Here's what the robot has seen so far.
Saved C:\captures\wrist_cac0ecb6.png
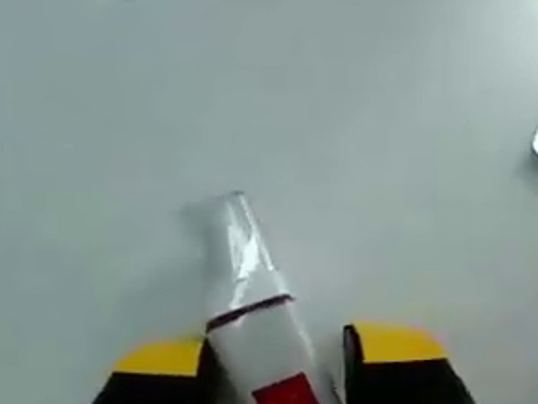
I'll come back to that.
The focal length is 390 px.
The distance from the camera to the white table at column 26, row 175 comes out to 0.169 m.
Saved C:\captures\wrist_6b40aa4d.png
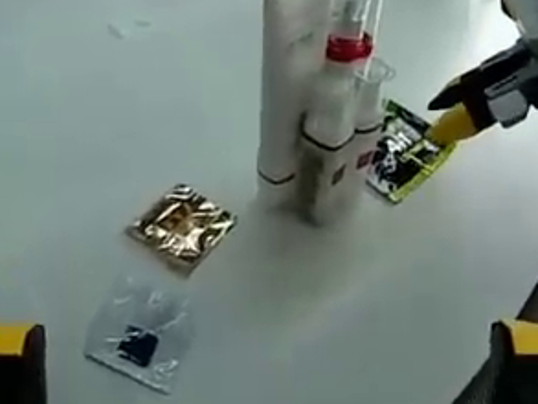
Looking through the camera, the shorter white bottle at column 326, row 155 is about 0.244 m away.
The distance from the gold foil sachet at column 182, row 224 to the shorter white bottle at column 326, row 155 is 0.123 m.
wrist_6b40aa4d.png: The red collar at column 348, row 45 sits 0.237 m from the camera.
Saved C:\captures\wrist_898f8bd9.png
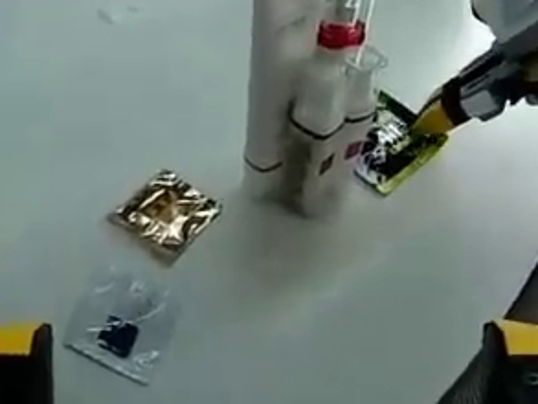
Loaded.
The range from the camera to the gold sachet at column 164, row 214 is 0.283 m.
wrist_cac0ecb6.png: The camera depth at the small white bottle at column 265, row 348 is 0.098 m.
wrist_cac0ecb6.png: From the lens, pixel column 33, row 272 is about 0.143 m away.
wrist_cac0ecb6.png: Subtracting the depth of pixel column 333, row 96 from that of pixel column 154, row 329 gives -0.050 m.
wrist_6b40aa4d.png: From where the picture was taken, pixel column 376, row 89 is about 0.233 m away.
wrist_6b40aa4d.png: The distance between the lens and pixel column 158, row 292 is 0.254 m.
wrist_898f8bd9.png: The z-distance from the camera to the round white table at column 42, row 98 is 0.357 m.
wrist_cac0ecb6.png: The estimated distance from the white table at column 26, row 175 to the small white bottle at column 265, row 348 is 0.150 m.
